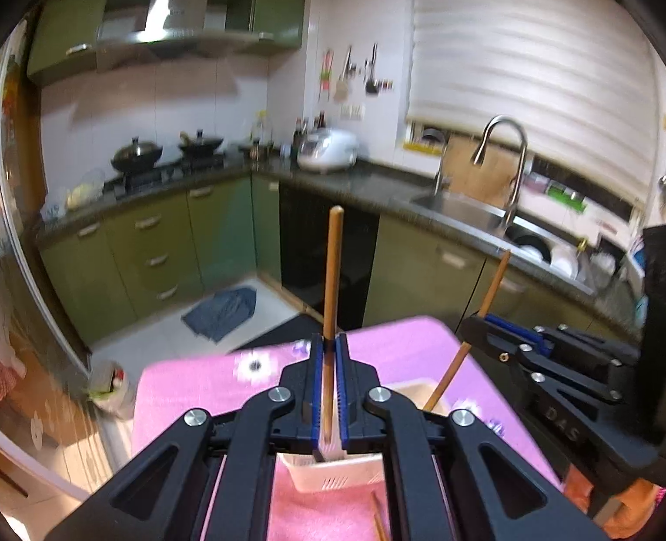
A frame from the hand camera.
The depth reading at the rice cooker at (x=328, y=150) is 122.1 centimetres.
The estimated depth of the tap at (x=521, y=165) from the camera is 81.6 centimetres.
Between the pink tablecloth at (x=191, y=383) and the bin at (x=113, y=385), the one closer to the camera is the pink tablecloth.
